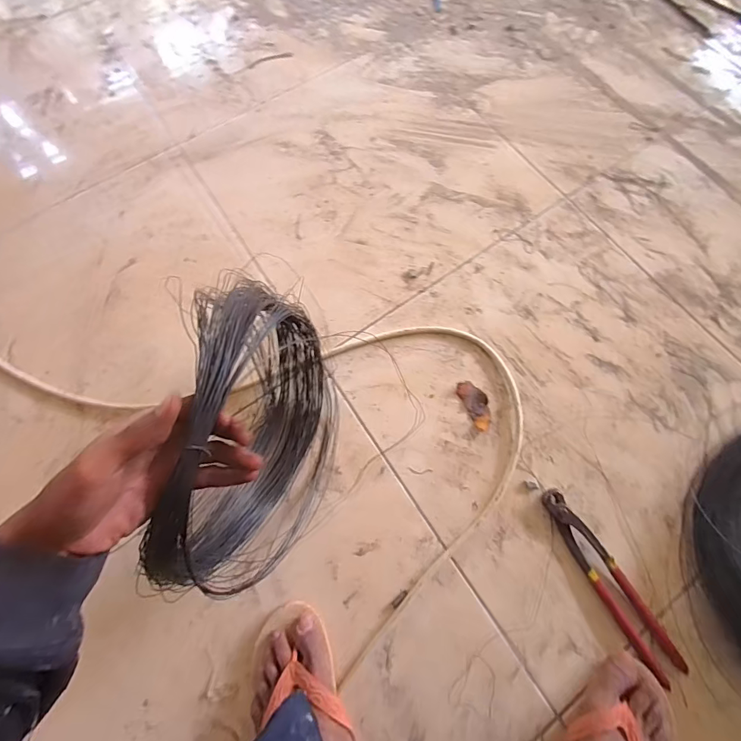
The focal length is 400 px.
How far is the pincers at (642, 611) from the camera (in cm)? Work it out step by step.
Opposite edges: (542, 492), (670, 685)
Real size ≈ 28.6 cm
Size in the image = sqrt((670 - 542)^2 + (685 - 492)^2) = 232 px
Depth = focal length * real size / size in the image = 400 * 28.6 / 232 = 49.3 cm
